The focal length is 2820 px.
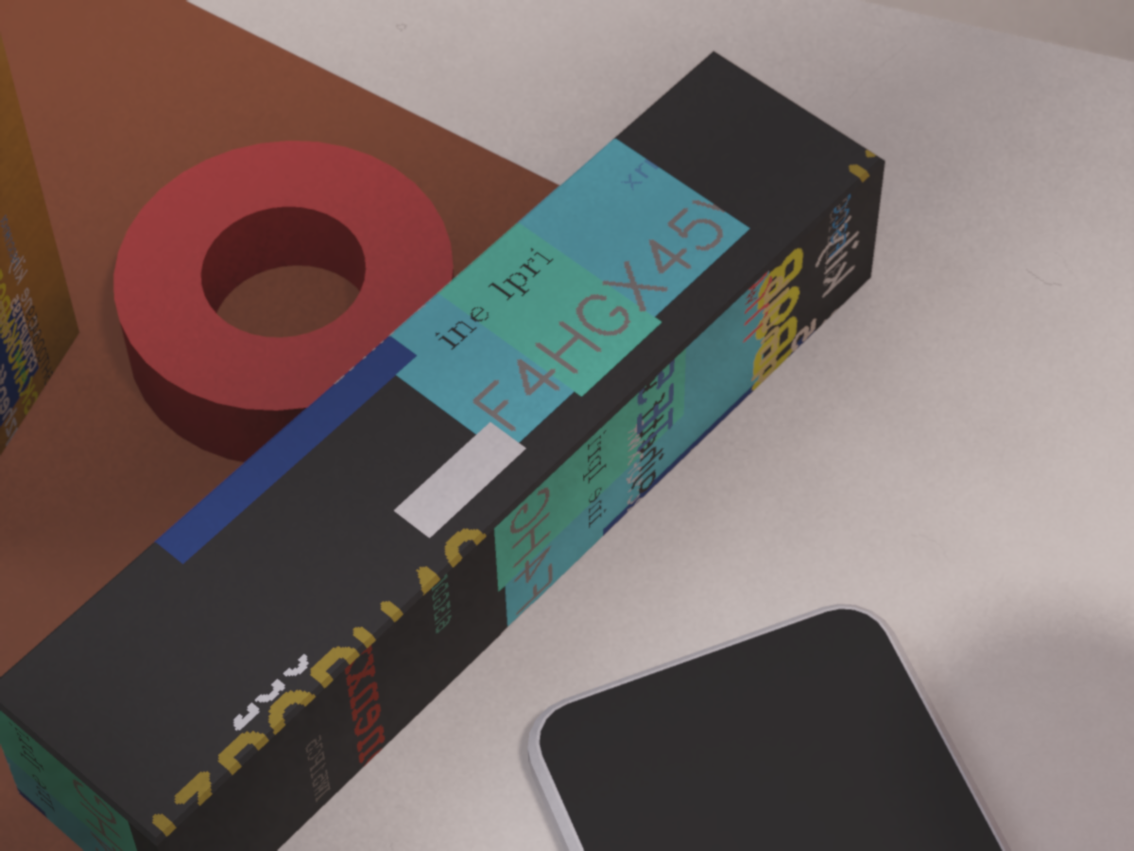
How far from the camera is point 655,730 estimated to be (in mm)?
501

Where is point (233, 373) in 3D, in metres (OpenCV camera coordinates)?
(-0.063, -0.010, 0.533)

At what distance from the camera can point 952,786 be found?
0.494 metres

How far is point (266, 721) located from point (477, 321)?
0.292 feet

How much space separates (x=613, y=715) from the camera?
50.3 centimetres

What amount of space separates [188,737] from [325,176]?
13.8cm

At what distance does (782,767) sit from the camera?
0.497 metres

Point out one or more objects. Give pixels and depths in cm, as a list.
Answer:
- box (444,479): 49.6 cm

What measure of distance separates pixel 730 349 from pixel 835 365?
1.38 inches

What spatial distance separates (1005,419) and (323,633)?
0.488ft

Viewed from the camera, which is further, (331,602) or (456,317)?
(456,317)

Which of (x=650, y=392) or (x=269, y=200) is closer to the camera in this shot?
(x=650, y=392)

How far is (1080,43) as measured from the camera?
1496mm

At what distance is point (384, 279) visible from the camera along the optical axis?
545mm

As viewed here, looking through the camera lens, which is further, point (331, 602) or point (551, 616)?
point (551, 616)

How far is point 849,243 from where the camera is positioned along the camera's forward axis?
0.546 meters

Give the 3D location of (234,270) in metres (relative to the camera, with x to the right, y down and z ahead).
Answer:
(-0.066, -0.031, 0.564)

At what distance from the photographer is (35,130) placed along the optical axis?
593 mm
